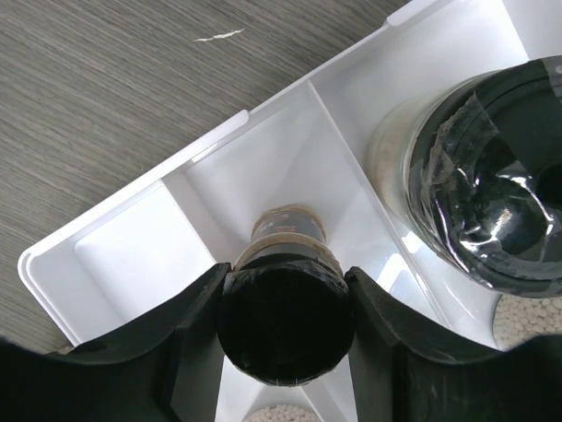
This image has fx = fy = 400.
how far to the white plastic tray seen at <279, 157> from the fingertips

8.0cm

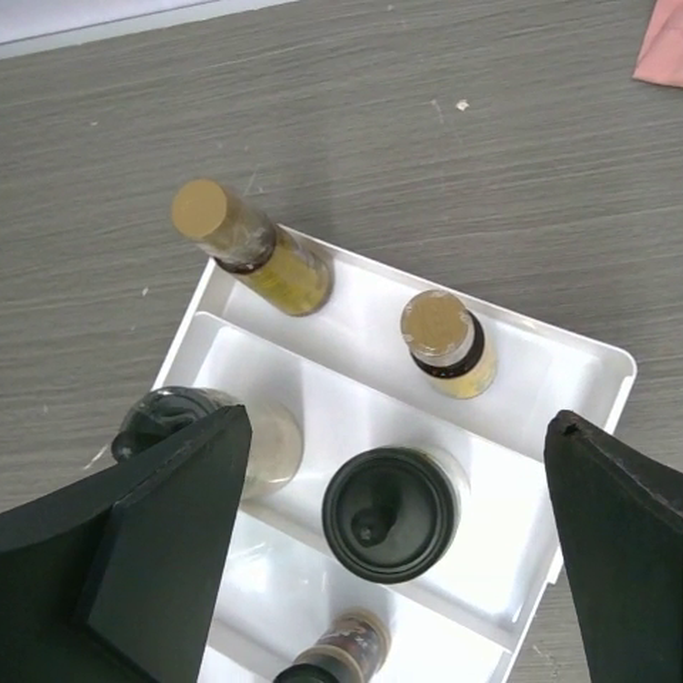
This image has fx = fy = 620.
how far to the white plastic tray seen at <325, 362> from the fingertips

26.8cm

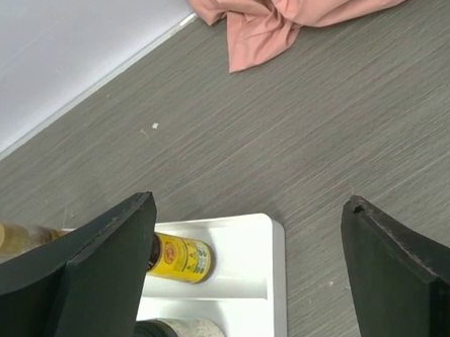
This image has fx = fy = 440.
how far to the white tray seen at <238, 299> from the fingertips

30.8cm

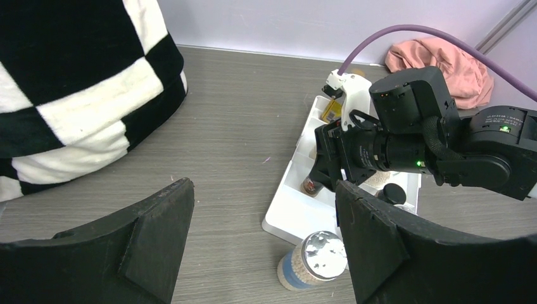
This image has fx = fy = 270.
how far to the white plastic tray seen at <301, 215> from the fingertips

37.9cm

